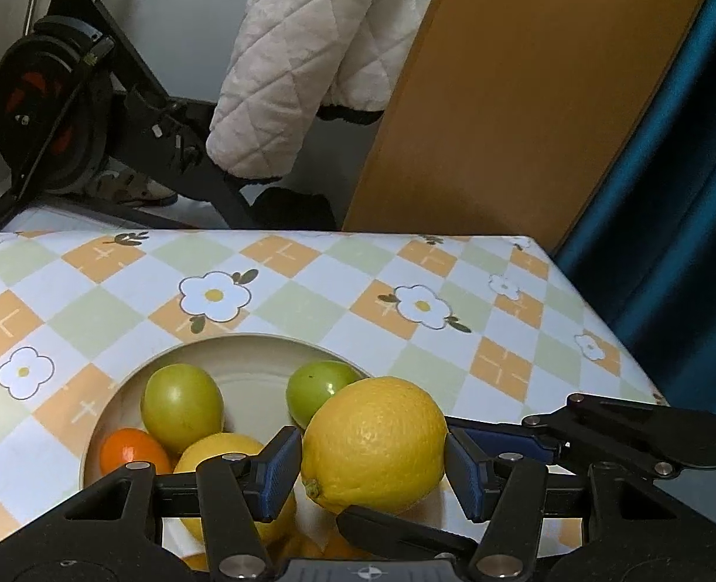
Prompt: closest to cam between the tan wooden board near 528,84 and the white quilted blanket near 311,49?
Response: the tan wooden board

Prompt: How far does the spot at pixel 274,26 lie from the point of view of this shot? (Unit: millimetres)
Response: roughly 587 millimetres

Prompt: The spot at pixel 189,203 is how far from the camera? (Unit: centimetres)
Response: roughly 127 centimetres

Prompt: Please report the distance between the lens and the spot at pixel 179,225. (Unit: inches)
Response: roughly 46 inches

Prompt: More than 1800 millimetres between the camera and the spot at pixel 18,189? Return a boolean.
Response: false

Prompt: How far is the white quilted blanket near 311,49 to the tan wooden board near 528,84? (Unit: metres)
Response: roughly 0.32 metres

